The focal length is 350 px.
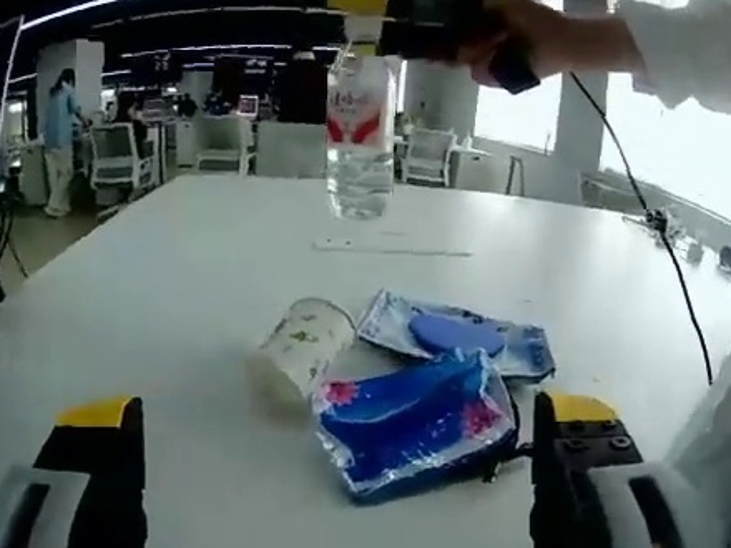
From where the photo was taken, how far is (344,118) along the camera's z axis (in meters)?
0.256

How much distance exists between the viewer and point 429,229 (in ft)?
2.446

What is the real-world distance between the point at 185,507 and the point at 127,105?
10.539ft

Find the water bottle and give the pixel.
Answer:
(361, 150)

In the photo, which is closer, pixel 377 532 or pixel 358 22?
pixel 377 532

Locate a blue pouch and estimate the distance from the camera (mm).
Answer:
(457, 336), 372 mm

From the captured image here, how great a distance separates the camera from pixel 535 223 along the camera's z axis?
3.041ft

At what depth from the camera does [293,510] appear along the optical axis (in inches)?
7.40

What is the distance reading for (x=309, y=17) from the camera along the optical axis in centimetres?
449.2

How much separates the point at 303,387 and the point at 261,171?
3.881ft

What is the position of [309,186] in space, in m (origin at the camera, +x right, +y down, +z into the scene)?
(-0.164, -0.257, 1.007)

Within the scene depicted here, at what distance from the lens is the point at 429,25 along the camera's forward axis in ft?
0.758

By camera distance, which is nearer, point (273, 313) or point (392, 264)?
point (273, 313)

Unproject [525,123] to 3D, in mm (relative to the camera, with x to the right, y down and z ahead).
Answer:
(1778, -1583, 3280)

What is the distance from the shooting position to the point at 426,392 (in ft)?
0.813

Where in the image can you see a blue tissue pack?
[414, 420]

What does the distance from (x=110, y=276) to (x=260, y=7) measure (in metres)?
5.439

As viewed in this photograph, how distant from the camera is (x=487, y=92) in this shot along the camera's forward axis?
3884mm

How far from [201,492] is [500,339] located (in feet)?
1.082

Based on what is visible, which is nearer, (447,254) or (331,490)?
(331,490)

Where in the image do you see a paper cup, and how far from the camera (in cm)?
(303, 344), 26.1 cm

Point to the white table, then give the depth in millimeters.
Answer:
[178, 332], 333 millimeters
